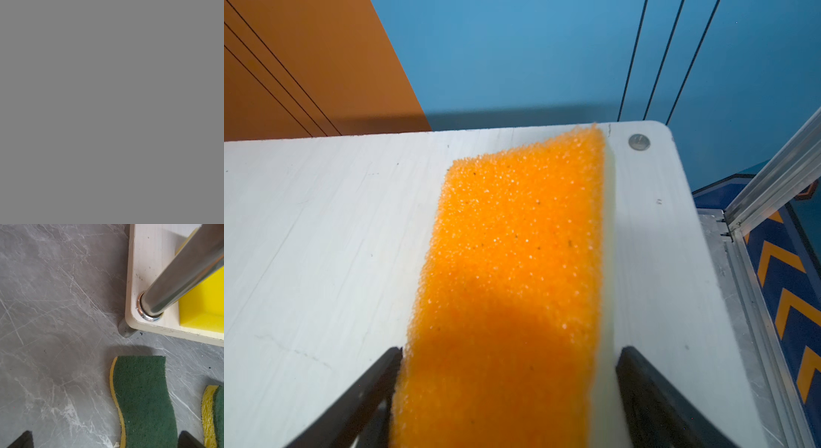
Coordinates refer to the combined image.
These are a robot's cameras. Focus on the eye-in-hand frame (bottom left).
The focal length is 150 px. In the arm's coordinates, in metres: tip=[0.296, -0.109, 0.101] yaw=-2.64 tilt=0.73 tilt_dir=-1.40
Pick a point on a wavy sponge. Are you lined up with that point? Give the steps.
Wavy sponge: pixel (145, 409)
Going straight down, the gripper lands at: (83, 417)
Offset right in the image ≈ 0.067 m
Offset up in the image ≈ 0.009 m
Image right, in the arm's axes = (cos(yaw), sin(yaw)) = (cos(-2.64), sin(-2.64)) = (-0.877, -0.481)
Image up, in the arm's axes = (-sin(yaw), cos(yaw)) = (0.481, -0.877)
Move = offset right × image right + offset up × image up = 0.067 × (-0.877, -0.481) + 0.009 × (0.481, -0.877) = (-0.054, -0.040) m
Goal = tip + move = (0.296, -0.109) + (-0.054, -0.040) = (0.242, -0.149) m
Length of the move = √((-0.054)² + (-0.040)²) = 0.067 m
Lined up (within 0.02 m)? 0.067 ≥ 0.02, so no
